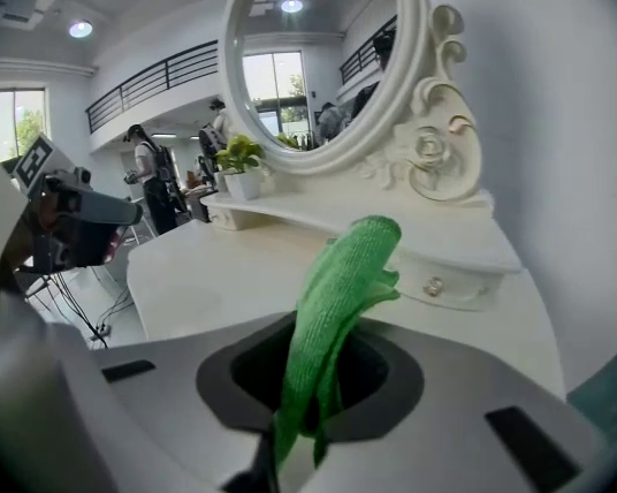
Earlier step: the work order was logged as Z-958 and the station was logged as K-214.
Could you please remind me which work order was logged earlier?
Z-958
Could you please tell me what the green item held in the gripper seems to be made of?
Soft fabric
How far apart are the knitted green cloth @ column 343, row 275 and the spot at pixel column 173, row 318 in real space, point to point (mm)?
300 mm
Quick one: the knitted green cloth @ column 343, row 275 nearer the lens than the spot at pixel column 374, row 129?
yep
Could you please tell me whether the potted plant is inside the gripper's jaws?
No, it isn't.
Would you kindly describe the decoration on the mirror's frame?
The frame has carved scrollwork with a rose-like flower.
